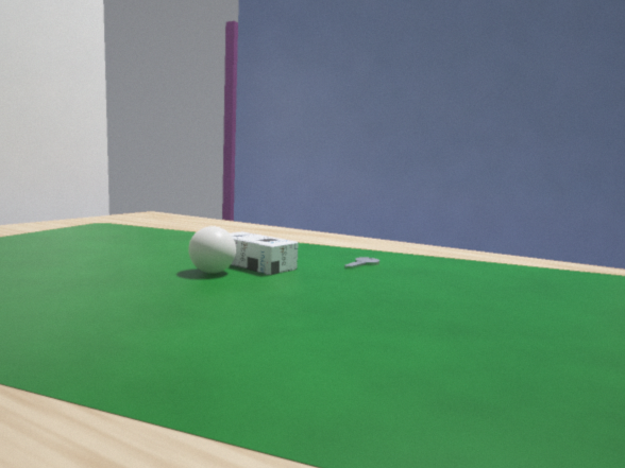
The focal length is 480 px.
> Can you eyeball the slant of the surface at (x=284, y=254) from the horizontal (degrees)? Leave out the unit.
90
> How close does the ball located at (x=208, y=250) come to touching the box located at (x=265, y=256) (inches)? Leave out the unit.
0.5
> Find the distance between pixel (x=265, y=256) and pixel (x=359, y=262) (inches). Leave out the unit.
4.2
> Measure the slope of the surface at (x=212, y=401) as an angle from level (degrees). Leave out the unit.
0
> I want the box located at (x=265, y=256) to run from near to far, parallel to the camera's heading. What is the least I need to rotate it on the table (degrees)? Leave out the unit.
53
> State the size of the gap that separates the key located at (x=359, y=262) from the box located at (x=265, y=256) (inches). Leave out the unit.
1.9
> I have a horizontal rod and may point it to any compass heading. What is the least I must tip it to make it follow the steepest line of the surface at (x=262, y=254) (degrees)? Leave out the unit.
90
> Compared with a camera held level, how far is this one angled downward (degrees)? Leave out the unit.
8
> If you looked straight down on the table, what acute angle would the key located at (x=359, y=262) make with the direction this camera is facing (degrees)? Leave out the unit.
37
